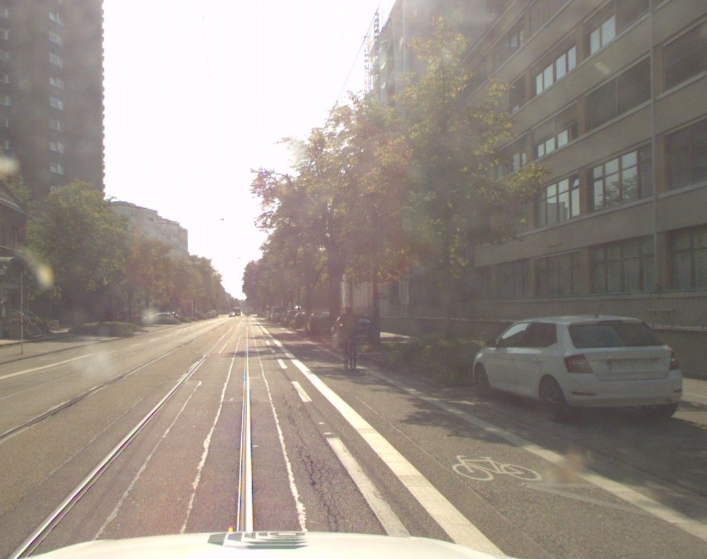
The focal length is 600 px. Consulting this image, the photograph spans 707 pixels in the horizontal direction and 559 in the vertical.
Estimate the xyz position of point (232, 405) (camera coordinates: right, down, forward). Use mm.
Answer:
(-2008, 2018, 9359)

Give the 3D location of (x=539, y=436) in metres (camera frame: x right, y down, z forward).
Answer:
(2.21, 1.95, 7.90)

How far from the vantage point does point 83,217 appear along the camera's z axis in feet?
124

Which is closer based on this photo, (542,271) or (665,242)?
(665,242)

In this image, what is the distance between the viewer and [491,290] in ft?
156

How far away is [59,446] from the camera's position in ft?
20.3

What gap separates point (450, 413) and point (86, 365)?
11755 mm

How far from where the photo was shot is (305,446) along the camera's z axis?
21.4 ft

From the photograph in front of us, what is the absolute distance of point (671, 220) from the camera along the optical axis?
28036mm

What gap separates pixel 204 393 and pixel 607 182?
2760 centimetres

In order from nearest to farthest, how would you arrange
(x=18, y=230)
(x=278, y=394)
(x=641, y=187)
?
(x=278, y=394), (x=641, y=187), (x=18, y=230)

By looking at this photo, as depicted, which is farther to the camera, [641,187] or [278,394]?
[641,187]

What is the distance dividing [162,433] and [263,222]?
1575 inches

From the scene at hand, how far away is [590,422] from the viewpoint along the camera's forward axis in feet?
29.0

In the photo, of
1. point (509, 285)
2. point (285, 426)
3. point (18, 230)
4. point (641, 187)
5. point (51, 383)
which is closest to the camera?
point (285, 426)

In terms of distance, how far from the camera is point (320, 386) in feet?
39.3

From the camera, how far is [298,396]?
1048 cm

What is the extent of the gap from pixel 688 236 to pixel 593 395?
22.2 m

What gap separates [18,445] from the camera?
6163 millimetres

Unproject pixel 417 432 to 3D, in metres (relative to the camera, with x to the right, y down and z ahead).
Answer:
(0.71, 1.90, 7.63)

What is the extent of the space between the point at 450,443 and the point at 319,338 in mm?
26442

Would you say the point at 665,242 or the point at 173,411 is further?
the point at 665,242

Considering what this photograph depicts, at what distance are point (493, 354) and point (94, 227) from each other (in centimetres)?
3327
